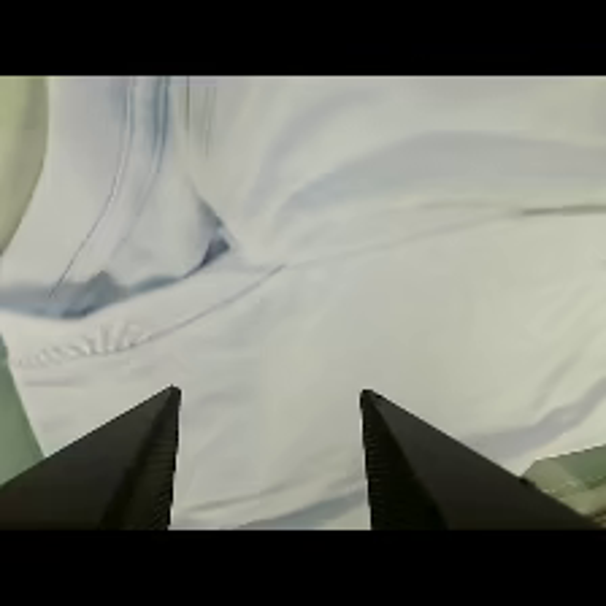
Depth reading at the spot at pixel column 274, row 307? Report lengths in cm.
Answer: about 28.2 cm
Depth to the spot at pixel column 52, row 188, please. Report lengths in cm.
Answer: about 20.5 cm
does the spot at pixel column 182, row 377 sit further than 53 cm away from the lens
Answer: no
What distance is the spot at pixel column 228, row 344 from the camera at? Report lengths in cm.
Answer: about 28.4 cm
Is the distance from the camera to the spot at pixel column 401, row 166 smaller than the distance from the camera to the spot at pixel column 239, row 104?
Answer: no
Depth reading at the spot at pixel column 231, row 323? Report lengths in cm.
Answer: about 27.6 cm
